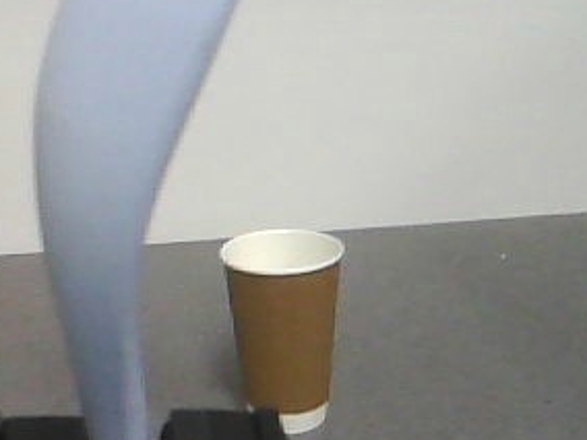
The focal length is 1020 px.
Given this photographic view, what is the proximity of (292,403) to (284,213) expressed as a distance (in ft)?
1.481

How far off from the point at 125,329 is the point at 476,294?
91.8 centimetres

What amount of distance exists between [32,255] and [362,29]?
437 millimetres

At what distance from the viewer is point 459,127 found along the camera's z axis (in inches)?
45.86

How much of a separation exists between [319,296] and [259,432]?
1.957 feet

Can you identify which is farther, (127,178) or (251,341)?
(251,341)

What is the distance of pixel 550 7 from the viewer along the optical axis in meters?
1.140

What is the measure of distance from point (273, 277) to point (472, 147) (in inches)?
20.99

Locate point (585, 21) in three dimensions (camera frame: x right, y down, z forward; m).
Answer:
(0.301, -0.208, 1.150)

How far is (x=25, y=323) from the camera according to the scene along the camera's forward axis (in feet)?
3.096

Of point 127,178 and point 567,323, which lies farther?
point 567,323

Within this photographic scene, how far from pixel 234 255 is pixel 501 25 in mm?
518

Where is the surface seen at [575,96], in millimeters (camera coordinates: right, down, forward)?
(297, -133, 1172)

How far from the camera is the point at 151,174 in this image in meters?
0.090

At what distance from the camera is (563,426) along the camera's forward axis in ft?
2.486

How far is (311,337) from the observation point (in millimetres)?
720

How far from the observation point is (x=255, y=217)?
1160 millimetres

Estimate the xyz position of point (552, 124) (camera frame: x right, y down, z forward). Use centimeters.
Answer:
(27.6, -10.3, 117.8)

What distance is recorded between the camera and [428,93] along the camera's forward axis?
1.150 meters

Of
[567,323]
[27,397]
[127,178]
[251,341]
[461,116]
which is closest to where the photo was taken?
[127,178]

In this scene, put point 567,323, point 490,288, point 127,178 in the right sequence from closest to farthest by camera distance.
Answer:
point 127,178 < point 567,323 < point 490,288

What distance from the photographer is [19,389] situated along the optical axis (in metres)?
0.815
